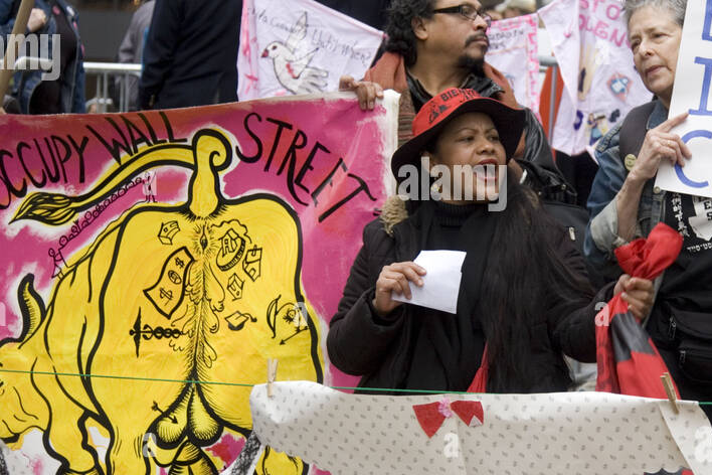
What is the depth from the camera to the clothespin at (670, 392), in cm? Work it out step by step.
Edges: (662, 373), (679, 412)
Physical size across the view ≈ 9.1 cm
Size in the image = sqrt((679 - 662)^2 + (412 - 373)^2) = 43 px
Focal length ≈ 1490 px
Distance = focal length * physical size / size in the image = 1490 * 9.1 / 43 = 315.3 cm
